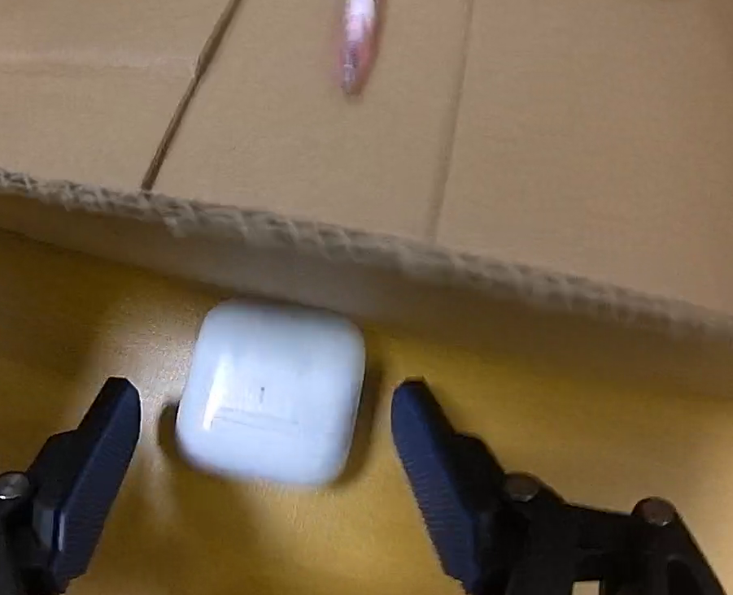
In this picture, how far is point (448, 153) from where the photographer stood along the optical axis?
0.130 m

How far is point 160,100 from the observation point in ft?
0.442

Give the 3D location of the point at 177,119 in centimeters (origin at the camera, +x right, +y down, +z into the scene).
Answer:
(-5.5, -5.3, 13.3)

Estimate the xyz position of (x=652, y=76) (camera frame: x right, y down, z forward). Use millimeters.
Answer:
(107, -73, 145)

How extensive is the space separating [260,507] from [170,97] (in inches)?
4.70

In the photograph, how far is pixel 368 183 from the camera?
12.6cm

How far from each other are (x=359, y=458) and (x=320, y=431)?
1.4 cm

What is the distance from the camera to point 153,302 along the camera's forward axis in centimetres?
12.3

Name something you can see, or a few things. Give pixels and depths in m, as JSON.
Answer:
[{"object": "earbud case", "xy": [272, 403], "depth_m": 0.105}]

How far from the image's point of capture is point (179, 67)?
0.456ft

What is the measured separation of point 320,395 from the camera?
0.106m

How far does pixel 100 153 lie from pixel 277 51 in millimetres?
64

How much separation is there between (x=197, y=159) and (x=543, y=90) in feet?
0.351

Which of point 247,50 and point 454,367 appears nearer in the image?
point 454,367

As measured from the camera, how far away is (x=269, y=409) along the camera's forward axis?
105mm

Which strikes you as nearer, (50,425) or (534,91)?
(50,425)

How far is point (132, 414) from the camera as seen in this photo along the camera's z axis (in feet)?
0.331
